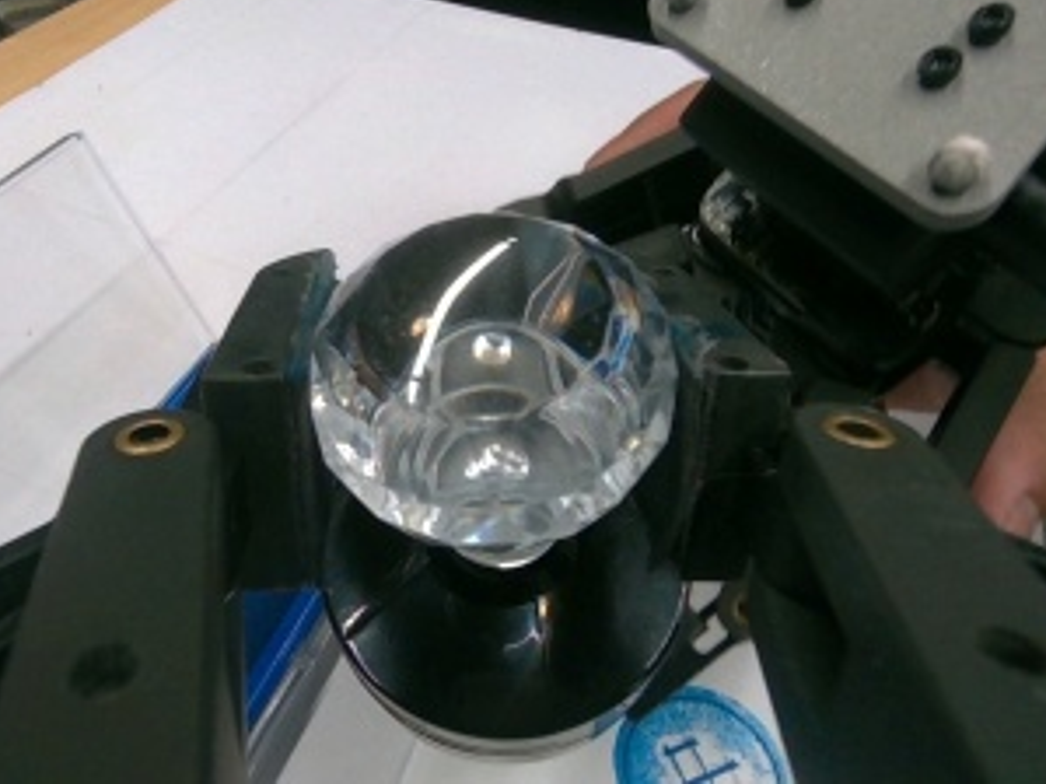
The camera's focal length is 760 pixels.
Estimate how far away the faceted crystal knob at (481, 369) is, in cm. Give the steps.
Real size ~ 4.1 cm
Edge pixels: (375, 263), (613, 501)
Apparent size = sqrt((613 - 375)**2 + (501 - 263)**2) = 337 px
Depth = focal length * real size / apparent size = 760 * 4.1 / 337 = 9.2 cm
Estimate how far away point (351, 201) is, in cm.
35.3
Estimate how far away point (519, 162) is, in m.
0.376
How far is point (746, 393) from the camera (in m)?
0.082
